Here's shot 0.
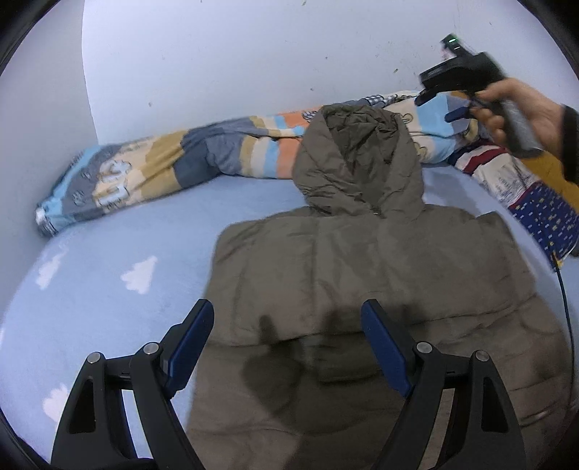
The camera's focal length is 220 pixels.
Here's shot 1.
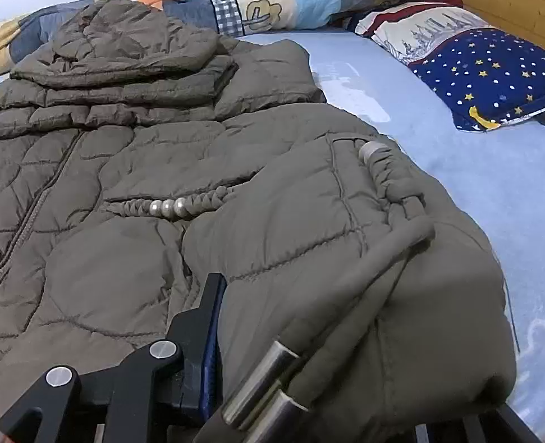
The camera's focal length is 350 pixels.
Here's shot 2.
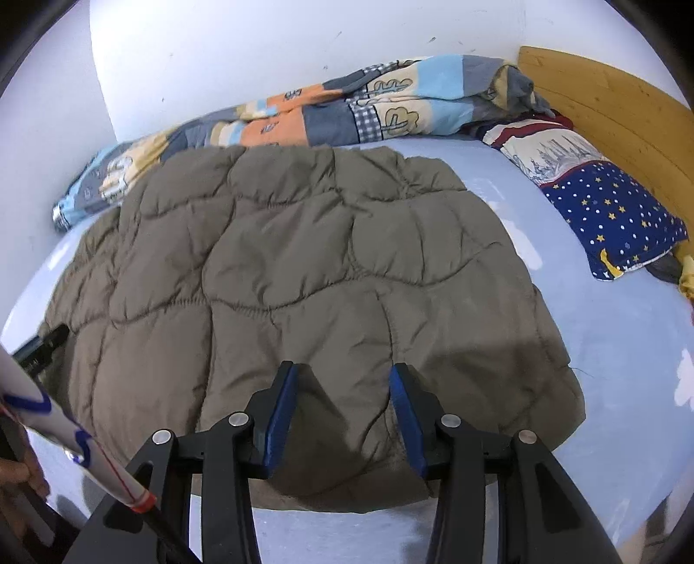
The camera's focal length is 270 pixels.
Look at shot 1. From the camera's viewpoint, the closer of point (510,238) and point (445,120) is point (510,238).
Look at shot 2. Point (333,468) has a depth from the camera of 100 mm.
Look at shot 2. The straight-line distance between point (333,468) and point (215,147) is 272 mm.
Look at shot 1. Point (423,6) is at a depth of 693 mm.
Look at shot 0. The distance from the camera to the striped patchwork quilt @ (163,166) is 485 mm.
